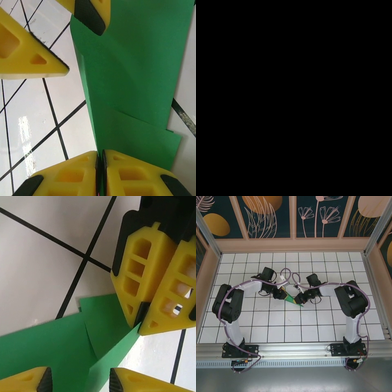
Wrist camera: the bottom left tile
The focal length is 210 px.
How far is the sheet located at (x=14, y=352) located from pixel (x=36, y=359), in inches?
about 0.6 in
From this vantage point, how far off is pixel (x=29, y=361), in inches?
about 5.1 in
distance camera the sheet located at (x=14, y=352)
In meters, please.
about 0.129 m
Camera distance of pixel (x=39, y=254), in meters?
about 0.154 m
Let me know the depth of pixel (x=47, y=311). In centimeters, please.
about 14.4 cm
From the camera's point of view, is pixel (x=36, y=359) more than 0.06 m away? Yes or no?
yes
